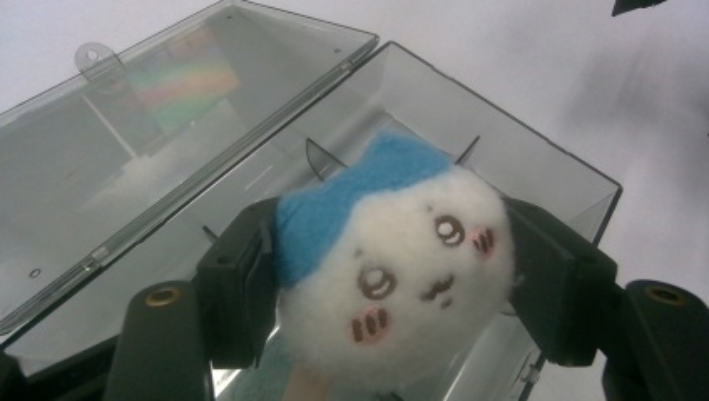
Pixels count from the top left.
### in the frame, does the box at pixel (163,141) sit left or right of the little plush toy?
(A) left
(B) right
(A)

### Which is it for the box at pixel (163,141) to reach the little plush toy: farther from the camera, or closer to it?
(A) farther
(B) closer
(B)

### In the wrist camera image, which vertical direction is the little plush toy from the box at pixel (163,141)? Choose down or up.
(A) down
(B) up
(A)

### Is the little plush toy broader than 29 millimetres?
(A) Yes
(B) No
(A)

